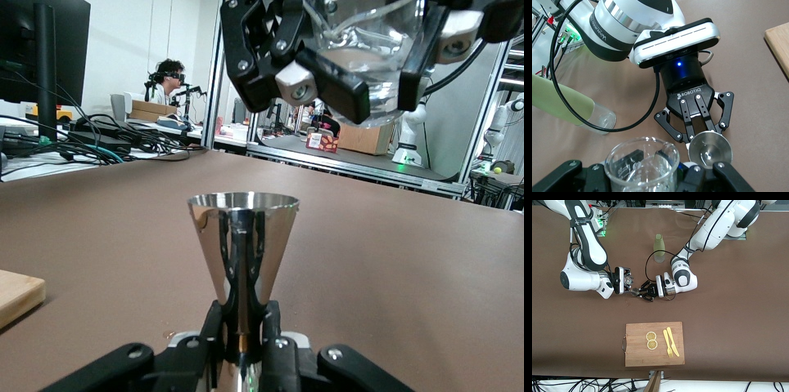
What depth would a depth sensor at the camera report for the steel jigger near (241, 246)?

11.4 cm

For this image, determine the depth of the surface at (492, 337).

30.8 cm

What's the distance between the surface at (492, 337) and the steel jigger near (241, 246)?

32.5 cm

